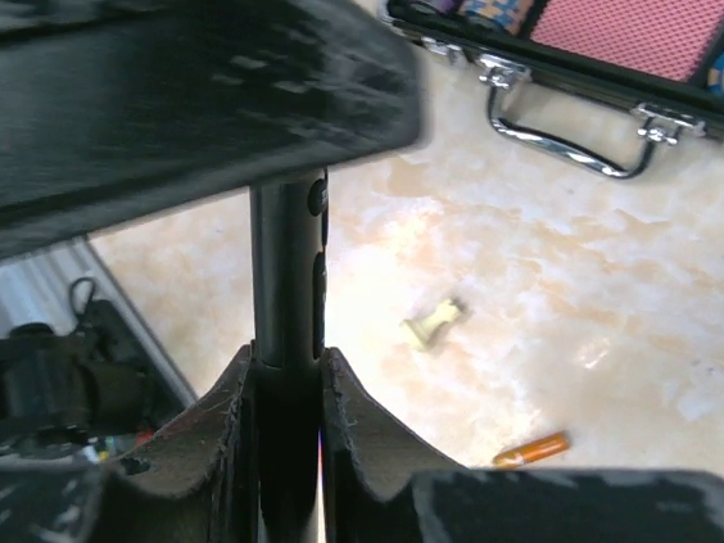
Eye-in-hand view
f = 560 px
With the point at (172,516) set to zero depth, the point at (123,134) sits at 2.3 cm.
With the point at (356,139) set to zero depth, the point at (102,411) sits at 33.4 cm.
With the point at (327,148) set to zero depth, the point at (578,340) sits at 26.4 cm.
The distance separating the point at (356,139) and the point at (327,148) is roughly 0.4 cm.
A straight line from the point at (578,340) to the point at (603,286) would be 3.5 cm long.
